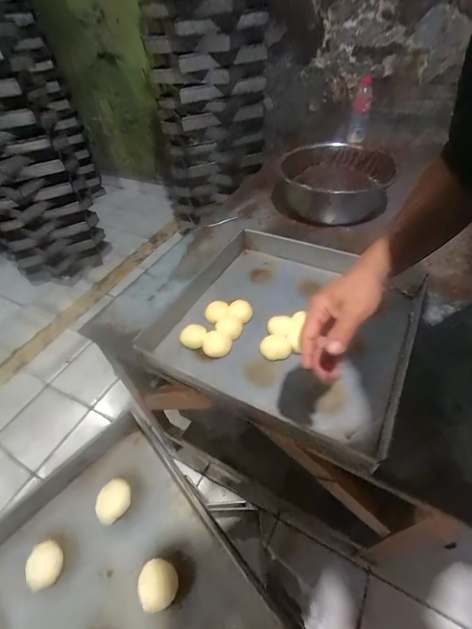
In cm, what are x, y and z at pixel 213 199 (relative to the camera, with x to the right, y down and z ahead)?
(-14.4, -75.0, 201.7)

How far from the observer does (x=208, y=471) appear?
120.8cm

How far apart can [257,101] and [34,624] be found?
213.5cm

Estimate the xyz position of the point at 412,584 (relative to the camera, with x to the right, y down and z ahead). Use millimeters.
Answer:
(549, 839, 965)

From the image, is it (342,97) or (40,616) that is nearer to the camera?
(40,616)

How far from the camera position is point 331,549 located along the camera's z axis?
1007 millimetres

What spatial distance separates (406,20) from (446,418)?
70.81 inches

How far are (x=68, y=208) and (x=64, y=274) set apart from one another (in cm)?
43.1

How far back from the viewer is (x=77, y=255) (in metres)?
2.117

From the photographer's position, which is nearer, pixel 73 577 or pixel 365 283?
pixel 365 283

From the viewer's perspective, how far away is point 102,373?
1680 millimetres

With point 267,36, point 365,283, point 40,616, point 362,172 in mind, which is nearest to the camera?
point 365,283

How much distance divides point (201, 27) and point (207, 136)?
17.06 inches

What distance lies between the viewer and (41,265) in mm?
1969

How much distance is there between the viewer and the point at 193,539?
0.472m

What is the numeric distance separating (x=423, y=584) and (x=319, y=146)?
144.6cm

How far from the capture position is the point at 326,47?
1625mm

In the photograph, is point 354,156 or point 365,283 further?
point 354,156

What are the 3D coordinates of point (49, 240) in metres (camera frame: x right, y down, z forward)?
(-1.166, -0.465, 1.943)

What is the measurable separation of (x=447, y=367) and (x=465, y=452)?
15.2 cm

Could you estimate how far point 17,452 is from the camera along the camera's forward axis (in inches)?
54.69

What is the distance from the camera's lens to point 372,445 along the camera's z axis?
49.4cm

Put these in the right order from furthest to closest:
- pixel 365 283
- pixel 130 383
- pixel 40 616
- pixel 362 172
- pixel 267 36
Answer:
pixel 267 36 → pixel 362 172 → pixel 130 383 → pixel 40 616 → pixel 365 283
